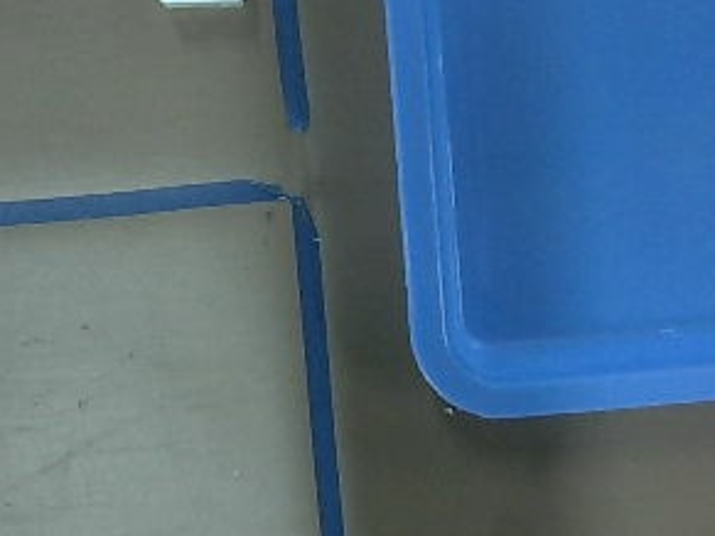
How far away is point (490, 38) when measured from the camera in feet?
1.545

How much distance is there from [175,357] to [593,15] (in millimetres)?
225

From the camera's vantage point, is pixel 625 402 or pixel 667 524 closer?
pixel 625 402

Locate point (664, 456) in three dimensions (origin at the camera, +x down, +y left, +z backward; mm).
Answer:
(81, -132, -500)

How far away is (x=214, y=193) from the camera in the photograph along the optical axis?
1.554 ft

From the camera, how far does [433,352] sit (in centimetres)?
45.5

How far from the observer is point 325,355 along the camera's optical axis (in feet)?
1.592

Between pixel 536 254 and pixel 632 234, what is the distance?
0.136ft

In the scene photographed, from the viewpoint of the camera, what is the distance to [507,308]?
48.6 centimetres

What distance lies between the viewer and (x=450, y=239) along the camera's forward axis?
0.477m

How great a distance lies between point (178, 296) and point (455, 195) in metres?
0.124

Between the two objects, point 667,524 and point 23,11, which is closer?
point 23,11

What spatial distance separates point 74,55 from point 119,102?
0.086 feet

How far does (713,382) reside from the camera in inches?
18.19

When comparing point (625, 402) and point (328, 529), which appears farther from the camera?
point (328, 529)

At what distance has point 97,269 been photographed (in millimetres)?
475

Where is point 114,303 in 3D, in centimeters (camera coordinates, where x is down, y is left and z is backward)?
(1.5, 10.2, -47.7)

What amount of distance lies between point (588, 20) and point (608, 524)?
0.216m

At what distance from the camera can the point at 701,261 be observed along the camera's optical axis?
489mm

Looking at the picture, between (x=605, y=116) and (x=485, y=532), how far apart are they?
0.185 metres

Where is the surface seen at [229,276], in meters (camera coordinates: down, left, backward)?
(0.004, 0.054, -0.478)
